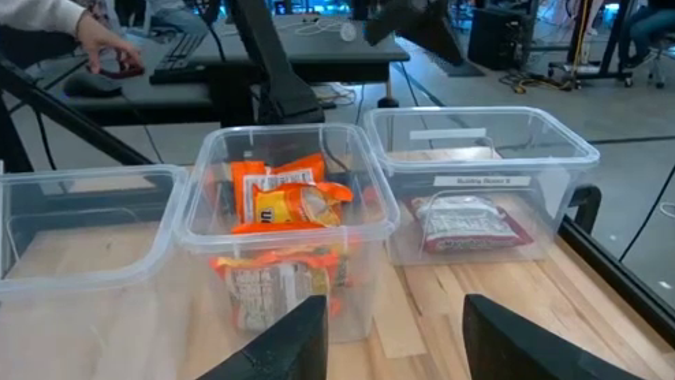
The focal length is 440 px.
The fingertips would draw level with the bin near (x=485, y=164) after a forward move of thirty-seven centimetres.
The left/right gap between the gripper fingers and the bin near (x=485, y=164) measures twelve centimetres to the right.
